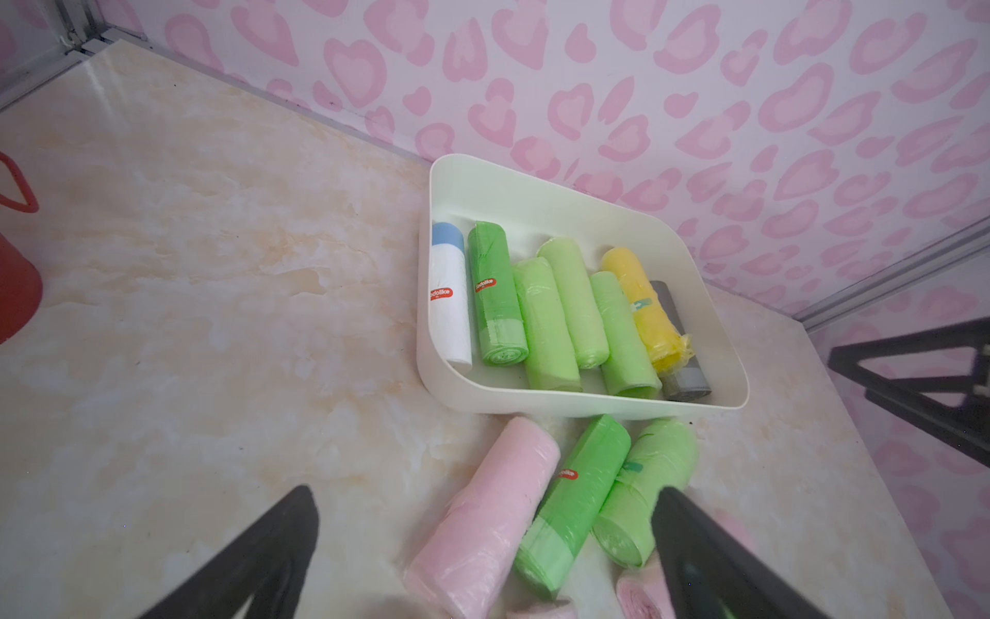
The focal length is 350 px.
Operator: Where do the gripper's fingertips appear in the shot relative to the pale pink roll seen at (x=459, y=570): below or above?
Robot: The gripper's fingertips appear above the pale pink roll seen at (x=459, y=570) in the shot.
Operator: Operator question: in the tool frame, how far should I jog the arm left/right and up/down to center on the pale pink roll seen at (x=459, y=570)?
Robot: Go 0.016 meters left and 0.147 meters down.
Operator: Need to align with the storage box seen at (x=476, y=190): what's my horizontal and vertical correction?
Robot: Translate 0.009 meters left and 0.019 meters up.
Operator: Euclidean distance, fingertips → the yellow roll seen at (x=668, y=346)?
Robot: approx 0.353 meters
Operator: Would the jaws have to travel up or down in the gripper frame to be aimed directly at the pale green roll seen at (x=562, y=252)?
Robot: It's down in the gripper's frame.
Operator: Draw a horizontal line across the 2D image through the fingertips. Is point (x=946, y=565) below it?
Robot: Yes.
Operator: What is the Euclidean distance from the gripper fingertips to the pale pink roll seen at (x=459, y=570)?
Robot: 0.160 meters in a straight line.
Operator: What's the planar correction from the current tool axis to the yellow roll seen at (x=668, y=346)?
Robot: Move 0.205 meters right and 0.121 meters down.
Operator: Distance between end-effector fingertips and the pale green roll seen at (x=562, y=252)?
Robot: Looks like 0.343 meters.
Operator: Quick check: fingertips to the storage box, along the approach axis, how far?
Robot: It's 0.365 meters.
